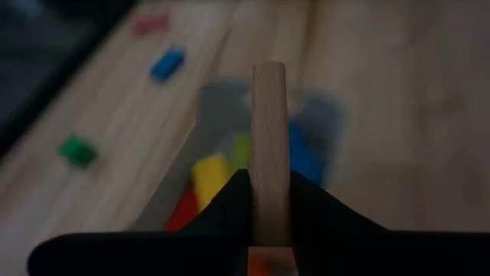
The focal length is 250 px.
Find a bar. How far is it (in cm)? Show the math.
Location: (268, 146)
Edges: (269, 62), (269, 245)
Span in the image = 245 - 62 = 183 px
Actual span ≈ 7.3 cm
Distance = focal length × actual span / span in the image = 250 × 7.3 / 183 = 10.0 cm
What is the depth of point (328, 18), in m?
0.40
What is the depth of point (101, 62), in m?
0.46
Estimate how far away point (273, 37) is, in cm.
40.0
